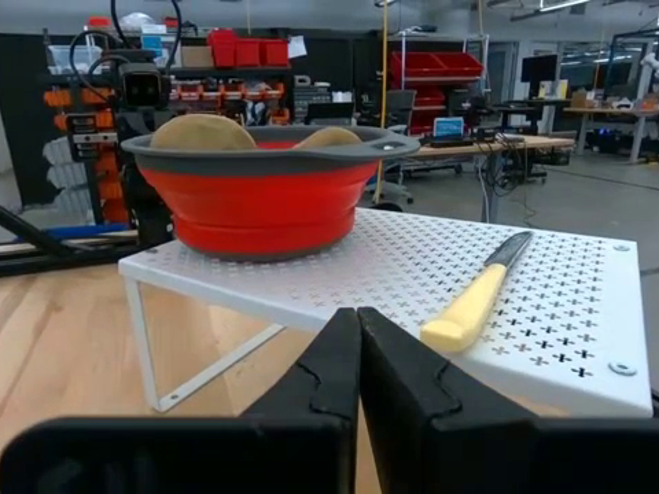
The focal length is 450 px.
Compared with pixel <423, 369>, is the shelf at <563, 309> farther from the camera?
yes

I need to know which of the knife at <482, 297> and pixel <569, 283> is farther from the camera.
pixel <569, 283>

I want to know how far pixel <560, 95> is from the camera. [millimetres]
approximately 5054 mm

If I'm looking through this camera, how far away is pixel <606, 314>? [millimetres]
approximately 232 mm

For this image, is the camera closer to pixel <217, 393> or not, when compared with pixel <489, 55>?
yes

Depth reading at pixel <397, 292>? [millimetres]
approximately 262 mm

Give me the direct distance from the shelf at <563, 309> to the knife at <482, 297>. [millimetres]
approximately 46 mm

